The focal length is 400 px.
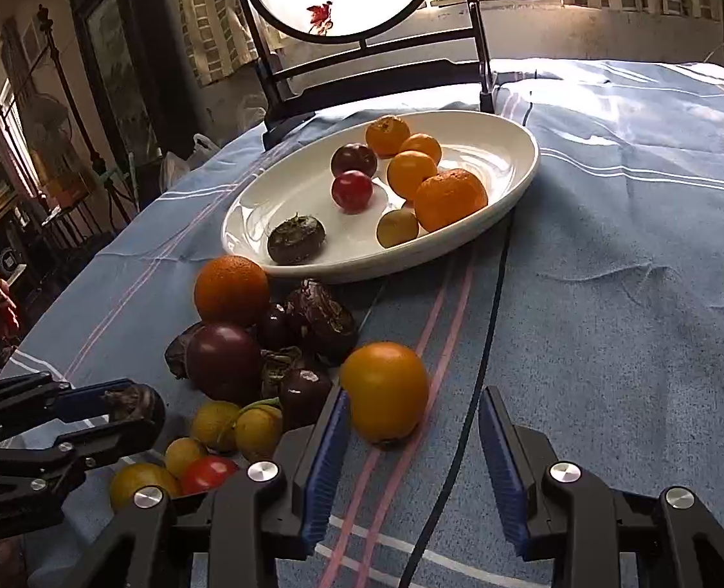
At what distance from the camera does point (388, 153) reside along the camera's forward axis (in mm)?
371

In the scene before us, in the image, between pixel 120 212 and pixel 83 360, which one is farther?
pixel 120 212

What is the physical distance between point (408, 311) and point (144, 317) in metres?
0.238

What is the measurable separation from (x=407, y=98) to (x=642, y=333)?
21.82 inches

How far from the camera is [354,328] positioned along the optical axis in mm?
205

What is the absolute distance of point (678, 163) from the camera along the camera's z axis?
24.6 cm

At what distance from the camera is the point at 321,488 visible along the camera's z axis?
0.270ft

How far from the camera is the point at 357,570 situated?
0.383 feet

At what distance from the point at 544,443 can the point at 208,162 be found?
26.20 inches

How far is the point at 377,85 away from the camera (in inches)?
21.12

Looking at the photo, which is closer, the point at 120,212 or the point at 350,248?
the point at 350,248

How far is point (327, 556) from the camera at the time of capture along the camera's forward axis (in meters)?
0.125

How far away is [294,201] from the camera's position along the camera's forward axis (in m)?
0.363

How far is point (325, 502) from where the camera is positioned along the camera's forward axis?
8.2 centimetres

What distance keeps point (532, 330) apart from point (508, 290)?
3.2cm

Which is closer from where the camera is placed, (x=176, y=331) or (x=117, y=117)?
(x=176, y=331)

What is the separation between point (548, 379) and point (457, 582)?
92 millimetres

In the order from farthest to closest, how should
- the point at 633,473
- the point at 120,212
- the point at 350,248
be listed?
the point at 120,212 → the point at 350,248 → the point at 633,473

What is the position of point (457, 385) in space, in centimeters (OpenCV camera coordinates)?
(4.2, 4.1, 16.9)

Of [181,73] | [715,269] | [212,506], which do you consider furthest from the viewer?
[181,73]

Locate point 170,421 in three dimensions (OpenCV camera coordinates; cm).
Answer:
(-11.5, 7.4, 20.6)

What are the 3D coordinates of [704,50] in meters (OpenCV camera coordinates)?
(0.943, -0.721, 0.642)

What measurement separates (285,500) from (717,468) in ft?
0.481
